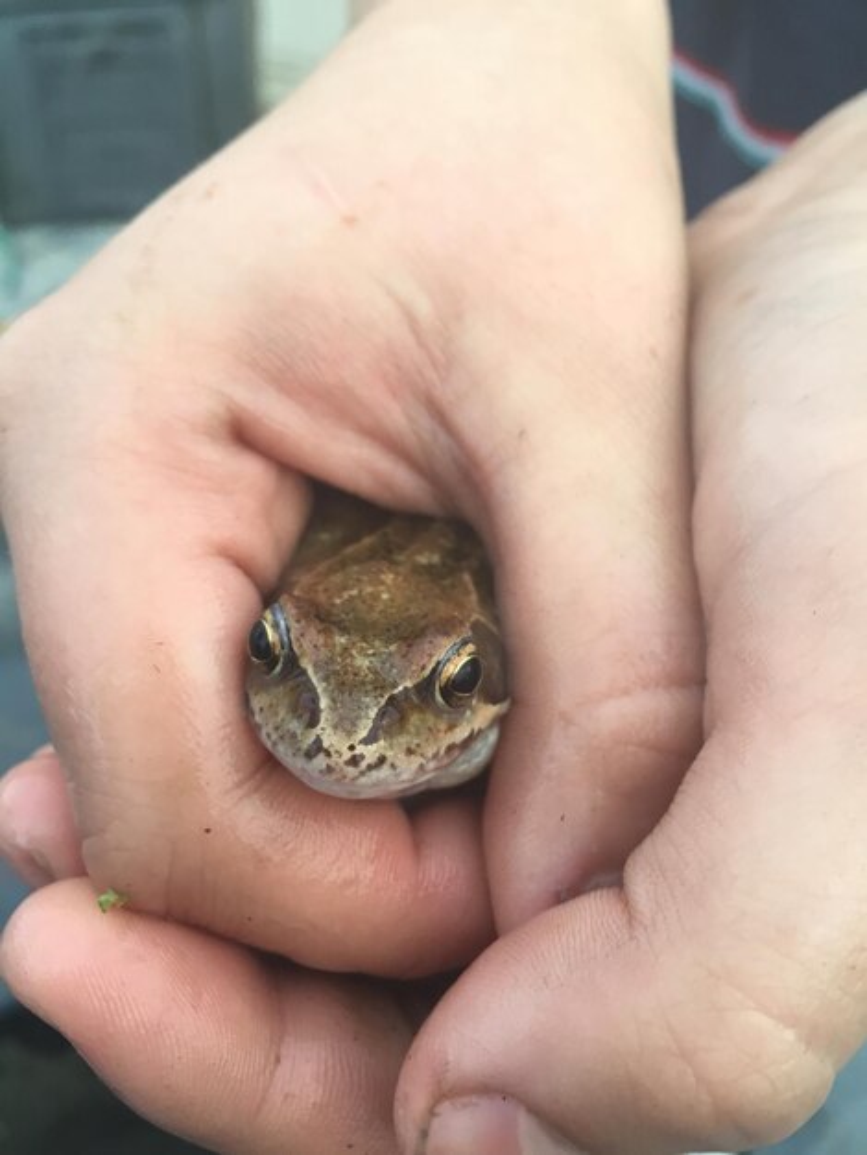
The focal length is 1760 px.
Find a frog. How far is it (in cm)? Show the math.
Pixel: (379, 654)
Edge pixels: (375, 797), (382, 510)
Apparent size = √((382 − 375)² + (797 − 510)²) = 287 px
Physical size ≈ 2.6 cm
Distance = focal length × physical size / apparent size = 1760 × 2.6 / 287 = 15.9 cm
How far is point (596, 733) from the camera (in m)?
0.144
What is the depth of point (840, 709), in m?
0.124
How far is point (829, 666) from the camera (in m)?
0.126
